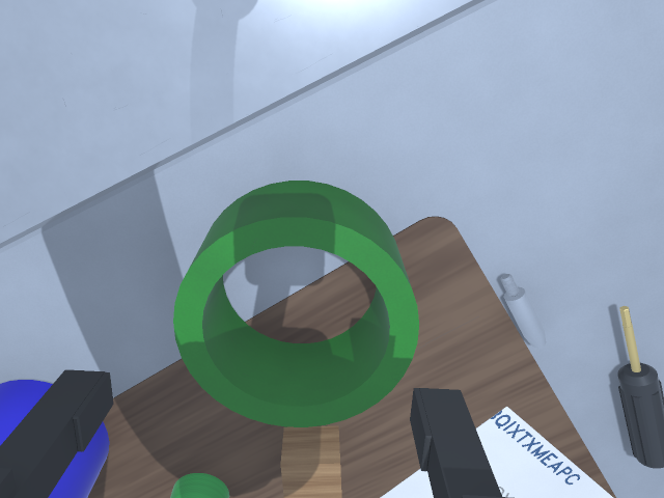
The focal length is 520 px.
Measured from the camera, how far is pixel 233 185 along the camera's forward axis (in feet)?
0.77

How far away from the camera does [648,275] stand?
25.8 centimetres

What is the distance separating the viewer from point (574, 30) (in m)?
0.21

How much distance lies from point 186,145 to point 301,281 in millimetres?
729

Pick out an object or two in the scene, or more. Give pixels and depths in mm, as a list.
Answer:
- plug [523,312]: 253 mm
- block [311,463]: 267 mm
- screwdriver [643,406]: 268 mm

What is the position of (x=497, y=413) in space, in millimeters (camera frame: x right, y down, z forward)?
(90, 90, 289)

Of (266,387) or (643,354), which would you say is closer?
(266,387)

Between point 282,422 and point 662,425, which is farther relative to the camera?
point 662,425

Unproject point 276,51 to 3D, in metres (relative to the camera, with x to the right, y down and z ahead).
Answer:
(-0.093, -0.327, 0.853)

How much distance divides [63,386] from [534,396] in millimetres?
243

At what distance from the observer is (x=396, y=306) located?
206 mm

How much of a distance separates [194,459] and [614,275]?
247mm

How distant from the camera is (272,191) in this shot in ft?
0.73

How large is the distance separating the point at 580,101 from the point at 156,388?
9.84 inches

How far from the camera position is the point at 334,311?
262mm

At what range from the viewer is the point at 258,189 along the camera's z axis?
0.762 feet

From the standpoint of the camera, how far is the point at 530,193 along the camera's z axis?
24.0 centimetres
